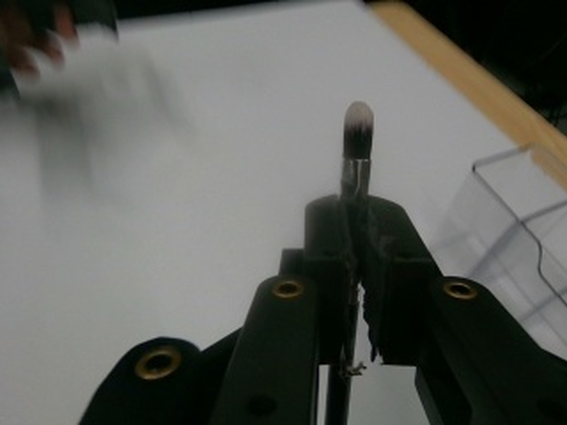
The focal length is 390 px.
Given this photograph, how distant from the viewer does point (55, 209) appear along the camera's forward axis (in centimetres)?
32.1

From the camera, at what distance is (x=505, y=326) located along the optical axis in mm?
58

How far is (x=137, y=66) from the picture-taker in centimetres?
44.0

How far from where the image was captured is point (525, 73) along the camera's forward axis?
1.438 metres

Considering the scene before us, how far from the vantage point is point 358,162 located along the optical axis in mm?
94

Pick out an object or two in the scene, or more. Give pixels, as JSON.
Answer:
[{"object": "organizer", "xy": [548, 257]}]

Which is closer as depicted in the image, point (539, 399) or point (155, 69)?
point (539, 399)

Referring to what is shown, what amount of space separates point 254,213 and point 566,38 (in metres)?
1.519

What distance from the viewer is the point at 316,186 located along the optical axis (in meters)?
0.344

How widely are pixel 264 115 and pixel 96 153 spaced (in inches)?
6.34

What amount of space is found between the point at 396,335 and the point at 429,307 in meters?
0.012

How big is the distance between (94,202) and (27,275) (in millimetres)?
71

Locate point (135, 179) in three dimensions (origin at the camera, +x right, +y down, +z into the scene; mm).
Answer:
(-127, -28, 343)

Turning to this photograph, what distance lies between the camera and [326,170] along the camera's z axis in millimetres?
357

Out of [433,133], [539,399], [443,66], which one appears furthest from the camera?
[443,66]

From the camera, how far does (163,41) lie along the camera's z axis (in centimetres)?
47.3

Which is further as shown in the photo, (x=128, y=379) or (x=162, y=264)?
(x=162, y=264)

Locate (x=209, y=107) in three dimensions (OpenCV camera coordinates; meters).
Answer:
(-0.075, -0.109, 0.405)
